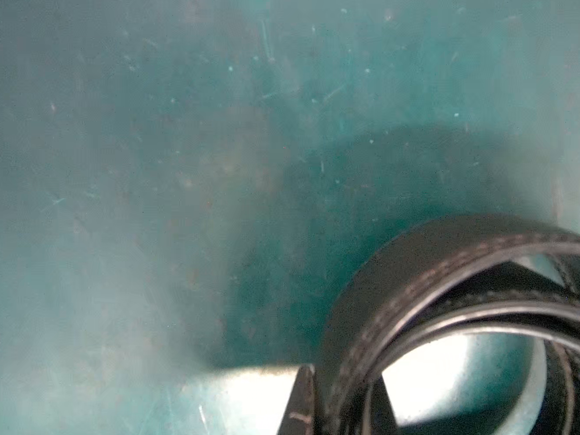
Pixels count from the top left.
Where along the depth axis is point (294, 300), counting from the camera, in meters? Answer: approx. 0.103m
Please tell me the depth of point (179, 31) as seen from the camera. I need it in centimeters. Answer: approx. 9.2cm
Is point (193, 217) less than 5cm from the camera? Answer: no
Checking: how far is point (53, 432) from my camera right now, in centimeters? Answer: approx. 11.3cm
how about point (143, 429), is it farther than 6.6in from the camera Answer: no
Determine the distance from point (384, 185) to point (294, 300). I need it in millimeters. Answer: approx. 48mm
